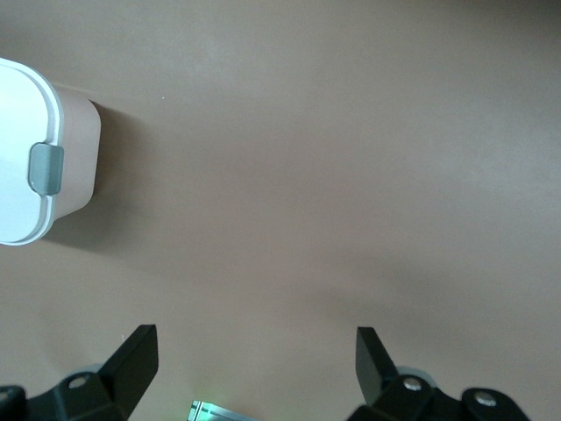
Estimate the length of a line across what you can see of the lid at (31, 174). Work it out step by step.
Actual size ~ 22.2 cm
Edge pixels: (31, 69), (31, 240)
Apparent size = 240 - 69 = 171 px
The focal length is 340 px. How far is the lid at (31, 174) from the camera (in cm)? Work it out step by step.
Distance = focal length * actual size / apparent size = 340 * 22.2 / 171 = 44.1 cm
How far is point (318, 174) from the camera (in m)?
0.56
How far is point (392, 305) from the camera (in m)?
0.60
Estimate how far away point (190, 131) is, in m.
0.56
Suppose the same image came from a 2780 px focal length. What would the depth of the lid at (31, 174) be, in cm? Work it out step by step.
Distance = focal length * actual size / apparent size = 2780 * 22.2 / 171 = 360.9 cm
